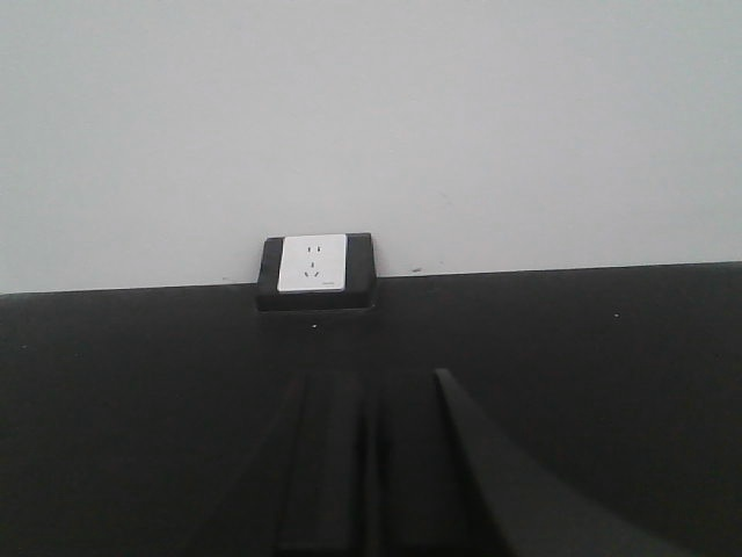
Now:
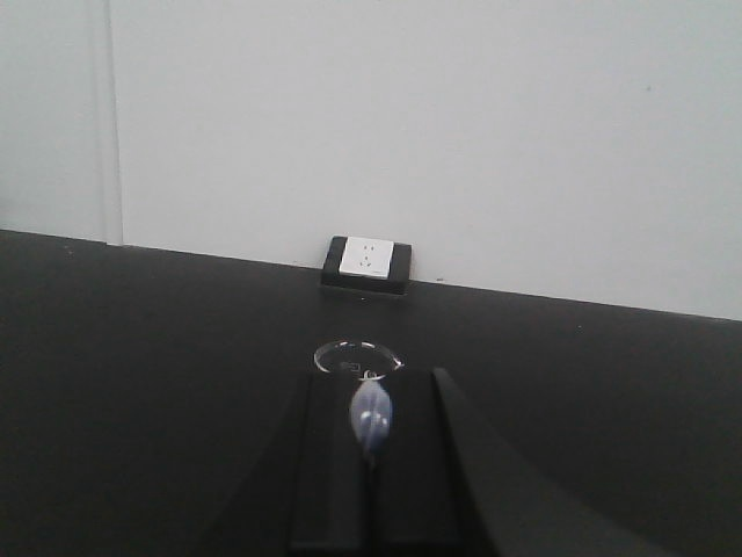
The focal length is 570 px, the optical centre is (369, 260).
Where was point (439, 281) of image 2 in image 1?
[417, 272]
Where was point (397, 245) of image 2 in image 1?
[351, 237]
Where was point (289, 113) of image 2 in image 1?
[165, 84]
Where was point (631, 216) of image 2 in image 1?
[660, 145]
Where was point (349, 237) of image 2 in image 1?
[286, 237]
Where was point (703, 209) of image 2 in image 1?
out of view
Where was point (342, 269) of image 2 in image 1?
[282, 287]
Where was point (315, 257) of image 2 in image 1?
[250, 266]
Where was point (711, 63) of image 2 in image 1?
out of view
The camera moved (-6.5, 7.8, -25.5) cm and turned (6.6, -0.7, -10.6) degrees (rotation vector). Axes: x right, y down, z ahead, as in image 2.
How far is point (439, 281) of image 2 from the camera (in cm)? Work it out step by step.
Match in image 1: (417, 272)
Lens distortion: small
Without the rotation = (417, 272) rotated by (-6.6, 0.7, 10.6) degrees = (415, 347)
Parallax in y = 347 - 281 = 66 px
Pixels from centre = 347 - 260 = 87 px
Depth = (focal length * move down - pixels from centre * move ahead) / parallax = (570 * 7.8 - 87 * (-25.5)) / 66 = (4446 - (-2218.5)) / 66 = 6664.5 / 66 = 101.0 cm
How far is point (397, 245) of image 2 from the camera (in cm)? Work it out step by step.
Match in image 1: (351, 237)
Lens distortion: small
Without the rotation = (351, 237) rotated by (-6.6, 0.7, 10.6) degrees = (356, 300)
Parallax in y = 300 - 245 = 55 px
Pixels from centre = 300 - 260 = 40 px
Depth = (focal length * move down - pixels from centre * move ahead) / parallax = (570 * 7.8 - 40 * (-25.5)) / 55 = (4446 - (-1020)) / 55 = 5466 / 55 = 99.4 cm
